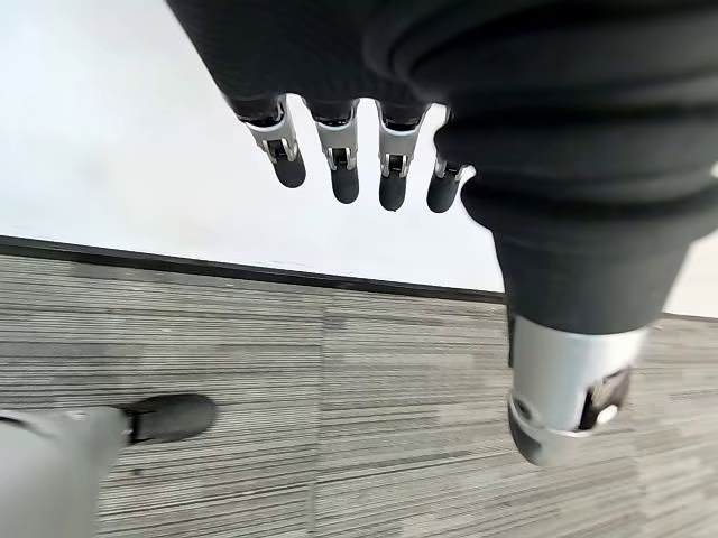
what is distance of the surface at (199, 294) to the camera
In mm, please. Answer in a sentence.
In camera coordinates, the surface at (199, 294) has a depth of 522 millimeters.
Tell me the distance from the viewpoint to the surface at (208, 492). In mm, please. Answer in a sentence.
The z-distance from the camera to the surface at (208, 492) is 485 millimeters.
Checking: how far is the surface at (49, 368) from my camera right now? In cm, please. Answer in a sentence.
The surface at (49, 368) appears at a camera distance of 44.1 centimeters.
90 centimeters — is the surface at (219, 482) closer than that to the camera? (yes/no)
Yes.
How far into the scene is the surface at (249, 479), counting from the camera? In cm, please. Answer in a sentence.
The estimated depth of the surface at (249, 479) from the camera is 50.6 centimeters.
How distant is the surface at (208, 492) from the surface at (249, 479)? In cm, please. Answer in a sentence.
A string stretched from the surface at (249, 479) to the surface at (208, 492) would measure 5.5 centimeters.
